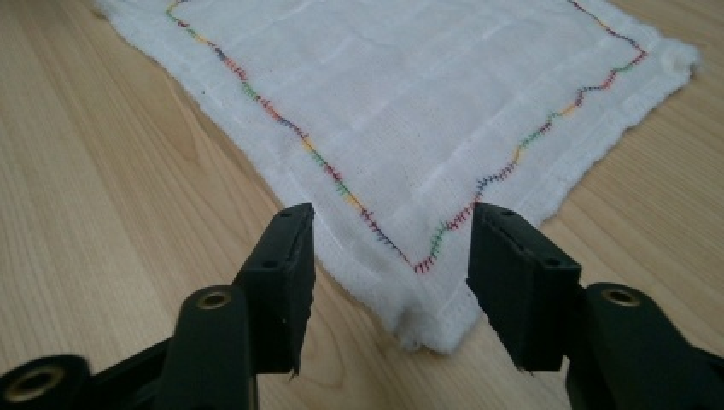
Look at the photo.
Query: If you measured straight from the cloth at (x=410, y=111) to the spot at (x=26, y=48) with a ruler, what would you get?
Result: 22.4 cm.
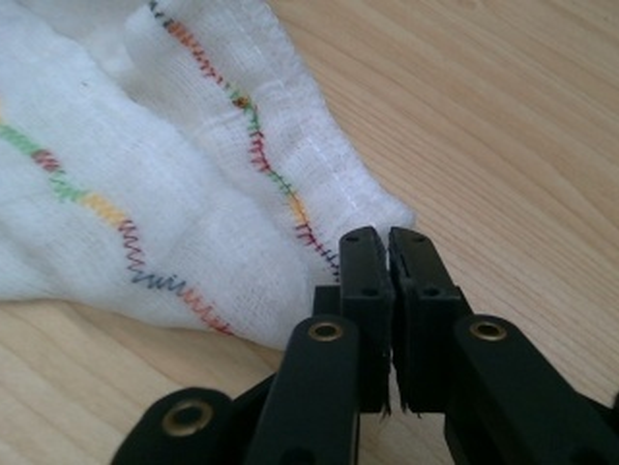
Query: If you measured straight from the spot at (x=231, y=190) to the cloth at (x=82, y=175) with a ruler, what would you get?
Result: 3.5 cm.
